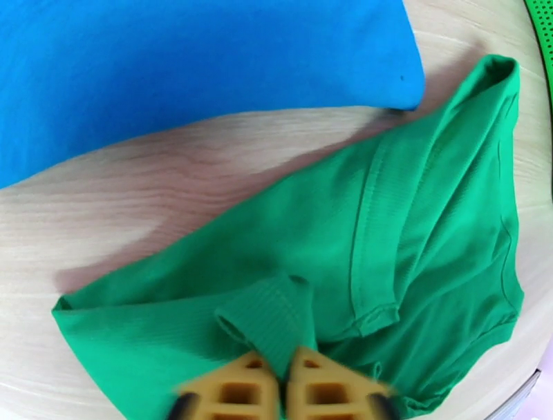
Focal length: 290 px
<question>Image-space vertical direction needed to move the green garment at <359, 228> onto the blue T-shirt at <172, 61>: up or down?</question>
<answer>up</answer>
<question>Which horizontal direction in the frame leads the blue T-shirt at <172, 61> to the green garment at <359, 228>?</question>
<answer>right</answer>
